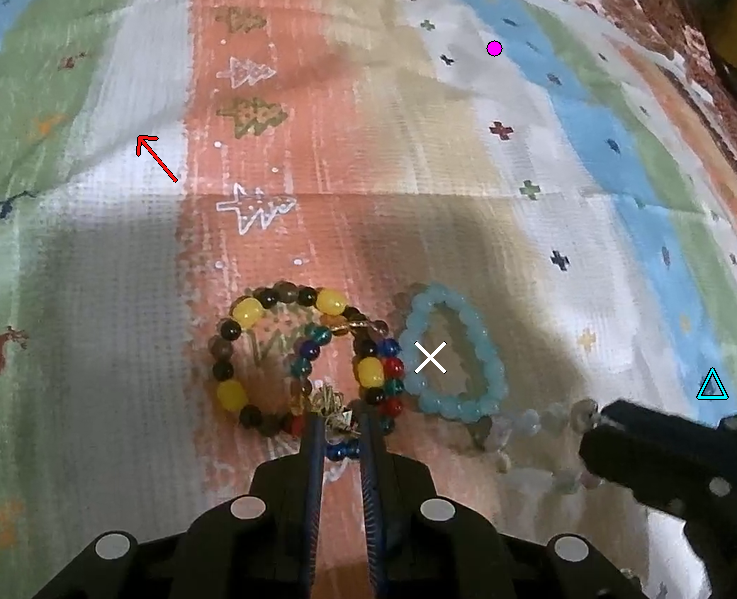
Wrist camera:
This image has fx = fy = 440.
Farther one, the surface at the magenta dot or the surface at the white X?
surface at the magenta dot
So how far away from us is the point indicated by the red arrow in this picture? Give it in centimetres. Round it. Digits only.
21
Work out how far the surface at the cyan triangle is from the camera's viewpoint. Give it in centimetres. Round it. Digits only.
28
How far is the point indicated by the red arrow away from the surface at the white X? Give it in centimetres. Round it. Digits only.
20
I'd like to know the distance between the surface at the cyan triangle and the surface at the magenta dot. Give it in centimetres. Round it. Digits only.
38
